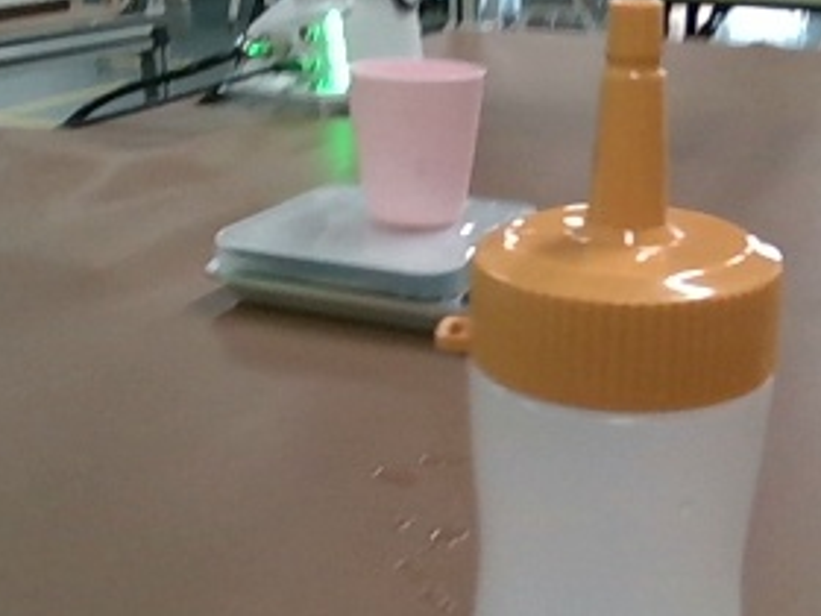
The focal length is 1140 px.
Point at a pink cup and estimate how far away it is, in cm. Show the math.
Position in the image: (414, 107)
Opposite edges: (359, 143), (476, 143)
Size in pixels = 476 − 359 = 117 px
True size ≈ 6.4 cm
Distance from the camera = focal length × true size / size in pixels = 1140 × 6.4 / 117 = 62.4 cm
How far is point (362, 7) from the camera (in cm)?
114.9
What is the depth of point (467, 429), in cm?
49.2
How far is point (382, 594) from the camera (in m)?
0.38
